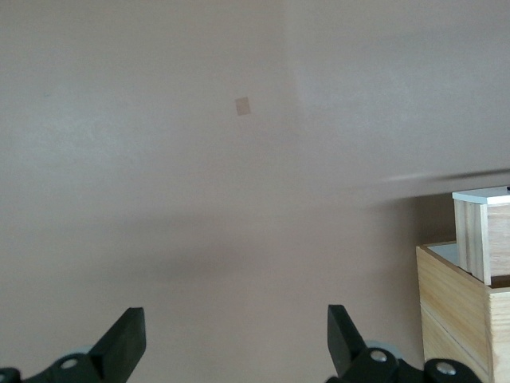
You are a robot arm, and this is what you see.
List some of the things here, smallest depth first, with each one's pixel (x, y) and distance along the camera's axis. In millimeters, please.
- small white-topped wooden box: [482, 216]; 391 mm
- light wooden box: [466, 320]; 431 mm

